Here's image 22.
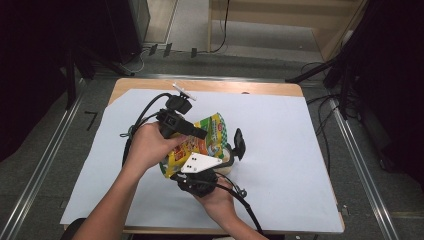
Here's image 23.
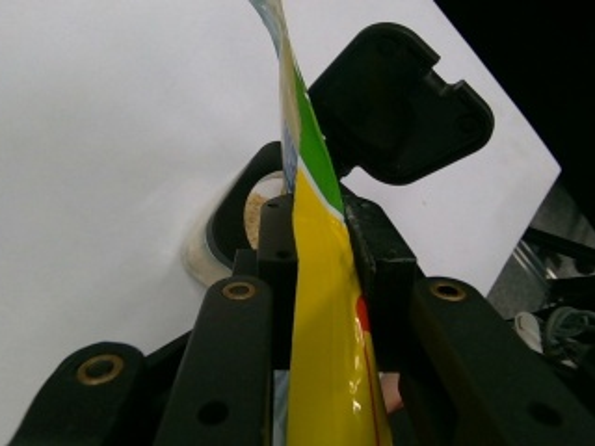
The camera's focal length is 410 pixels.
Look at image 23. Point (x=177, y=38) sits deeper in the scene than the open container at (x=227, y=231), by 101 mm.
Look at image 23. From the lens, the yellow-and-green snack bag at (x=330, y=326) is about 76 mm away.
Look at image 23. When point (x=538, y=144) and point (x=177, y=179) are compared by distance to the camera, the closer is point (x=177, y=179).
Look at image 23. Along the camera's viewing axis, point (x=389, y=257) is 80 mm out.
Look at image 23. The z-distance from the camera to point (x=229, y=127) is 296 mm.
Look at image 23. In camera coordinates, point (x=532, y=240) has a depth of 1394 mm.
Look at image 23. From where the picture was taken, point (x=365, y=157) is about 215 mm away.
